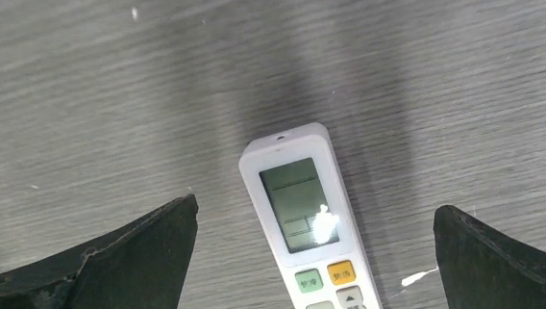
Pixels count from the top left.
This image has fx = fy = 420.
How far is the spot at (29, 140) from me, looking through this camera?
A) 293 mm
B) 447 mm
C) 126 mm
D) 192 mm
D
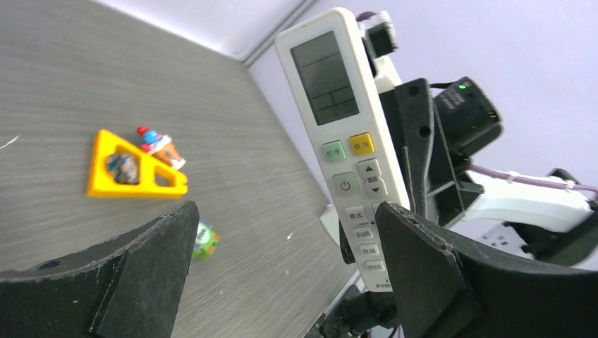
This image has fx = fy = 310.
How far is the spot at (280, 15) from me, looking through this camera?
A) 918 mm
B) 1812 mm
A
